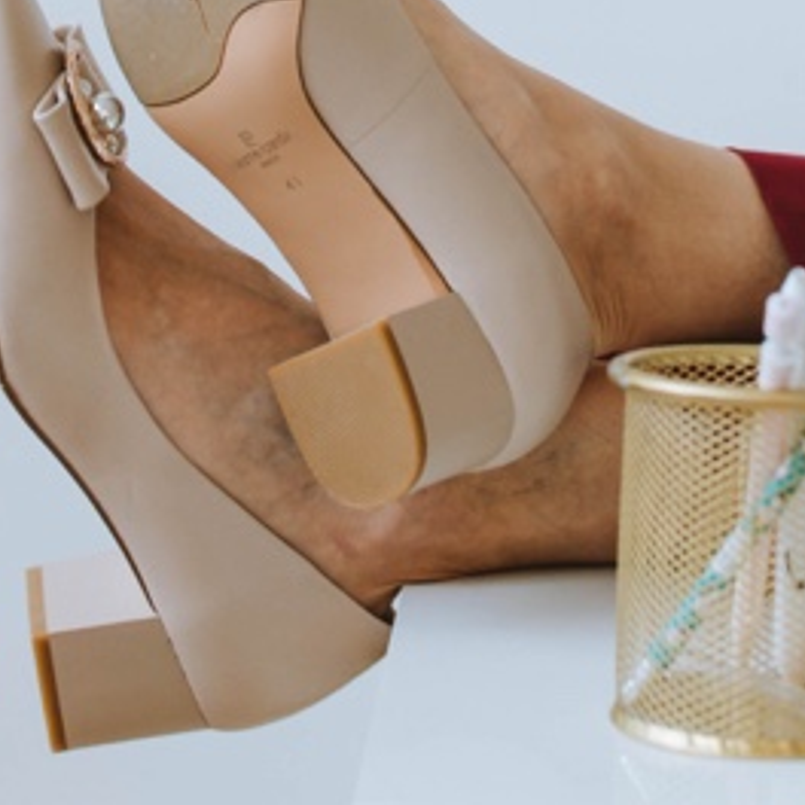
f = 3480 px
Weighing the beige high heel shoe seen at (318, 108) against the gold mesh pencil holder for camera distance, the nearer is the gold mesh pencil holder.
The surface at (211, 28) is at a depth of 100.3 cm.
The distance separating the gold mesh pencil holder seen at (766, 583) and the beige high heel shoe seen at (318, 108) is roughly 24.5 cm.
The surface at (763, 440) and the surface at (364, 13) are 25.0 cm apart.
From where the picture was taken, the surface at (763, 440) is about 82.7 cm away.
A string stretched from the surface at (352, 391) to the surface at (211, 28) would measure 11.4 cm.
